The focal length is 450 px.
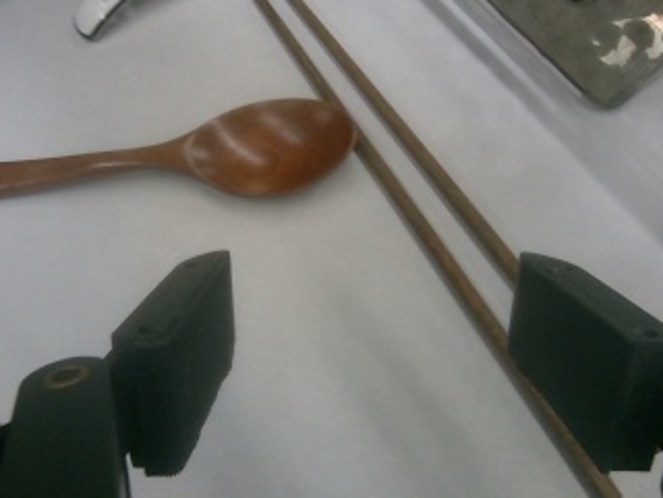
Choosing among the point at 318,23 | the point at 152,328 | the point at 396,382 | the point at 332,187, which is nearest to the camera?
the point at 152,328

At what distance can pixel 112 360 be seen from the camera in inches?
2.61

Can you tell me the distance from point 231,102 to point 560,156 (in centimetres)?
14.3

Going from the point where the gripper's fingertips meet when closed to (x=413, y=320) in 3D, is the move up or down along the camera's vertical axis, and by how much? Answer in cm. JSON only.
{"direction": "down", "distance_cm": 2.1}

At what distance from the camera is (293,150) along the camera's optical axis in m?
0.170

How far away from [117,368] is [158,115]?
0.157 metres

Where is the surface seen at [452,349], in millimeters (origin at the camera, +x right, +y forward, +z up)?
(46, 170, -38)

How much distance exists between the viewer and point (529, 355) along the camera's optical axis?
0.092 m

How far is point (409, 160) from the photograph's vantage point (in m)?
0.190

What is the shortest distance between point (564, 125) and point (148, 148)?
175 millimetres

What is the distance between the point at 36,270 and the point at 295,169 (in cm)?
11.1

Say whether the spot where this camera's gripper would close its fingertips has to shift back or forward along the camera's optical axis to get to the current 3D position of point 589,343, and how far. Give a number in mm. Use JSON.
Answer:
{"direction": "back", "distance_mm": 38}

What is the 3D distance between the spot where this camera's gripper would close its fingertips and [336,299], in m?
0.064

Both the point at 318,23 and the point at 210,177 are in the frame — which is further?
the point at 318,23

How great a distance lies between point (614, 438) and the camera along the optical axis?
0.229 ft

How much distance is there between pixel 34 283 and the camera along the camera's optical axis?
176 millimetres

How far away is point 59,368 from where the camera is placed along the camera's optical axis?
0.216ft

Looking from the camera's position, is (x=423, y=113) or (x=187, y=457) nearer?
(x=187, y=457)

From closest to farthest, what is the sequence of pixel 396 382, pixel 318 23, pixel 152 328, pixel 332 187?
pixel 152 328 → pixel 396 382 → pixel 332 187 → pixel 318 23

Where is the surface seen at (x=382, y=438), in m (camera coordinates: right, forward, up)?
(0.018, 0.162, -0.068)

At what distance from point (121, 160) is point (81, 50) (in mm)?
69

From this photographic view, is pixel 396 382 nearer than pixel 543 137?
Yes

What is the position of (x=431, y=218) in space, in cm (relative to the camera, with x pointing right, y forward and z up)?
(4.1, 18.3, 1.2)

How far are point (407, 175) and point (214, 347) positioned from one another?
125mm

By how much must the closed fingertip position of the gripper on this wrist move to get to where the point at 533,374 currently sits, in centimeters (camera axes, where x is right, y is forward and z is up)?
(3.2, -2.1, -1.9)

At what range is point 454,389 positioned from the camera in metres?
0.166

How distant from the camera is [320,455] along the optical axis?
160 millimetres
